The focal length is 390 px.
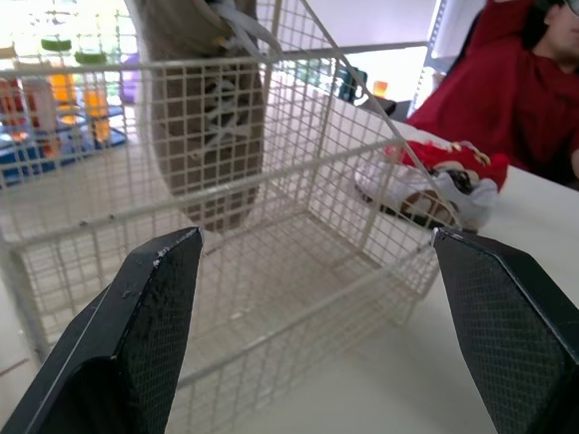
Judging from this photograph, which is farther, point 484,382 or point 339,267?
point 339,267

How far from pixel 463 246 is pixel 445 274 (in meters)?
0.01

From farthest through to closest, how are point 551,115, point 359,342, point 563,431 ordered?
point 551,115, point 359,342, point 563,431

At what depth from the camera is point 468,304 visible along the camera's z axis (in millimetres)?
85

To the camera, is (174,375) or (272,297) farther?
(272,297)

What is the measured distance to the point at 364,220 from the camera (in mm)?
448

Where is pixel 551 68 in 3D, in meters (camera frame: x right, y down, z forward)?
(0.585, -0.332, 0.877)

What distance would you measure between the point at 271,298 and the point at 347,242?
0.412 feet

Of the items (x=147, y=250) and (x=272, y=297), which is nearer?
(x=147, y=250)

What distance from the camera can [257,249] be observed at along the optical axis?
0.40 m

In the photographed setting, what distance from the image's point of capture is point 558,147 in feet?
2.92

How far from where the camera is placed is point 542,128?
0.89 m

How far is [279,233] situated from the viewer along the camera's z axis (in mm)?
429

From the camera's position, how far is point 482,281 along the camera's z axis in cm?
8.0

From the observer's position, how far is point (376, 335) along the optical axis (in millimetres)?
320

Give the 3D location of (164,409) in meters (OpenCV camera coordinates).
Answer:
(-0.024, 0.036, 0.074)

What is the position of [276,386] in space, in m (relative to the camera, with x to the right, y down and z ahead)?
(-0.009, 0.114, 0.267)

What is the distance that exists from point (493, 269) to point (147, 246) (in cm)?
6.8

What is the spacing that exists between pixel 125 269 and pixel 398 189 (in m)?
0.44

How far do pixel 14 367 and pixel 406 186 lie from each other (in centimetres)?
40.3

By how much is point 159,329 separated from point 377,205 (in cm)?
38.1

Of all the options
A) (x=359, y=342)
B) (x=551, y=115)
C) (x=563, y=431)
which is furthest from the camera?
(x=551, y=115)

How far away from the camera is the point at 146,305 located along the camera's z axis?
6.5cm
